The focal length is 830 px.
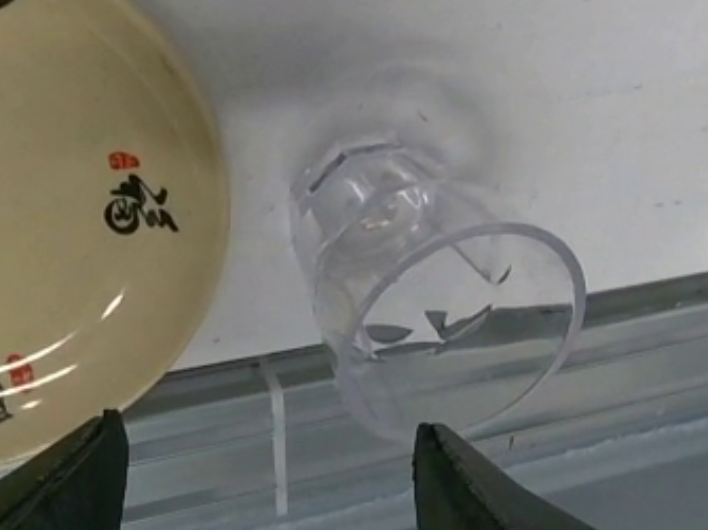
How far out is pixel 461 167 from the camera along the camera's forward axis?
0.259 meters

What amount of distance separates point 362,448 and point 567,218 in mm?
111

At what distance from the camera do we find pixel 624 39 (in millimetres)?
256

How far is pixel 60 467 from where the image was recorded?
4.39 inches

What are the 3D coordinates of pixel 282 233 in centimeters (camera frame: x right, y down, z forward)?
(-2.2, -0.9, 24.8)

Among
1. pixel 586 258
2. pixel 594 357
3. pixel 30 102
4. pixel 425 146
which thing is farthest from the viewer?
pixel 594 357

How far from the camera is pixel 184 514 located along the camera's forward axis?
0.962ft

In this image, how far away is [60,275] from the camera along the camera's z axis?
8.81 inches

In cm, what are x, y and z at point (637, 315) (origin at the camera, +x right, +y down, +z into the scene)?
(10.9, 2.0, 32.4)

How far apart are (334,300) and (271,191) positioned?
5.6cm

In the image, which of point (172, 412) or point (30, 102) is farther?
point (172, 412)

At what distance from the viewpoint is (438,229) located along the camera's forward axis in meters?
0.190

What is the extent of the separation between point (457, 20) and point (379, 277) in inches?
3.42

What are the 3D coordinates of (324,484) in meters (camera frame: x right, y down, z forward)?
(-0.011, 0.084, 0.311)

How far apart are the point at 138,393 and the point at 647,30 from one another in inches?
7.31

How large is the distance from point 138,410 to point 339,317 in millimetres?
102

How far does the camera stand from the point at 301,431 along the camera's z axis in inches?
11.49

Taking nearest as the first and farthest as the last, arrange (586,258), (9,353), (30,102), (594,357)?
(30,102), (9,353), (586,258), (594,357)

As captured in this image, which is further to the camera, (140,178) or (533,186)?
(533,186)

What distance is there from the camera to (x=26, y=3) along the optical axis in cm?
18.2

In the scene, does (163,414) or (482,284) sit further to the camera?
(163,414)

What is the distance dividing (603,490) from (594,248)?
0.140 m

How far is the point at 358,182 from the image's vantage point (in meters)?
0.223
